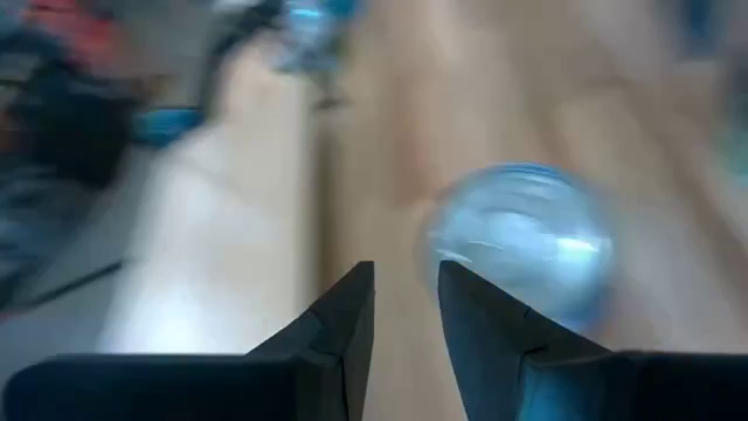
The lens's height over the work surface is 8.2 inches.
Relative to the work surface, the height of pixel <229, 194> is 1.7 inches.
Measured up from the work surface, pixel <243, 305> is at 1.7 inches.
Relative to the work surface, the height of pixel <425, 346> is 0.0 inches.
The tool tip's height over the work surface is 4.4 inches.
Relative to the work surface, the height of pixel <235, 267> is 1.7 inches.
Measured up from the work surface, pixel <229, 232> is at 1.7 inches.
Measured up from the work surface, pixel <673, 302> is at 0.0 inches.
